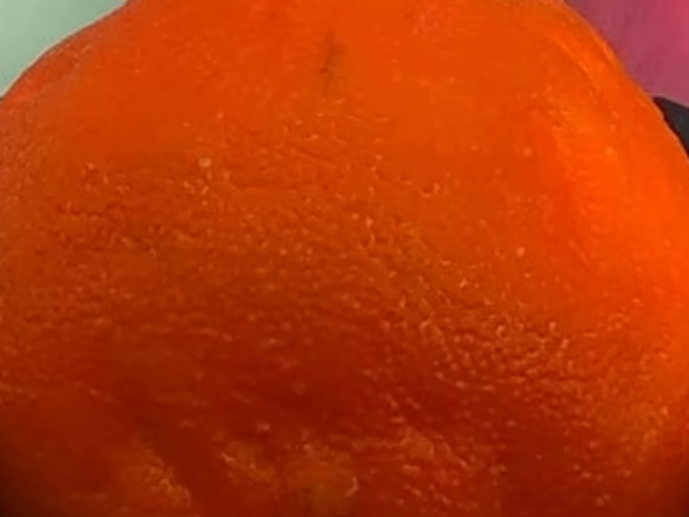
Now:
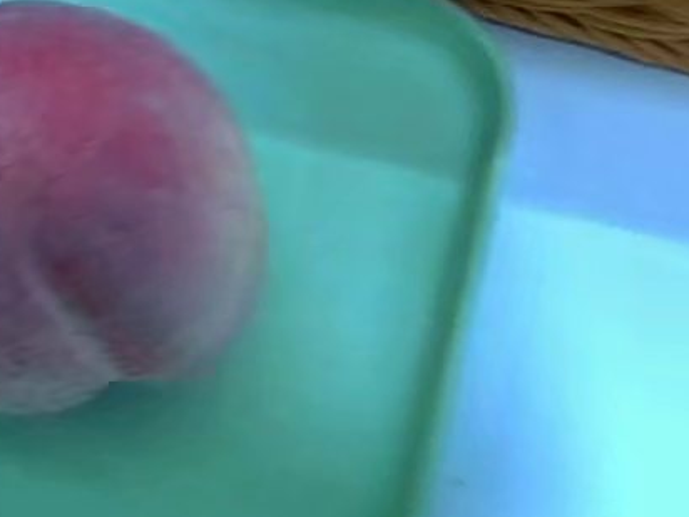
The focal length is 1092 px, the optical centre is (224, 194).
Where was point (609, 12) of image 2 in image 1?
out of view
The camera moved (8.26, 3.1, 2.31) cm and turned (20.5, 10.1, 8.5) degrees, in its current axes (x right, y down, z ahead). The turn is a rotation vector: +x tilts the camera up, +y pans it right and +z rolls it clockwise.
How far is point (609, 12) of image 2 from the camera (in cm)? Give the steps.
Same point in image 1: out of view, so can't triangulate
Depth ≈ 23.9 cm
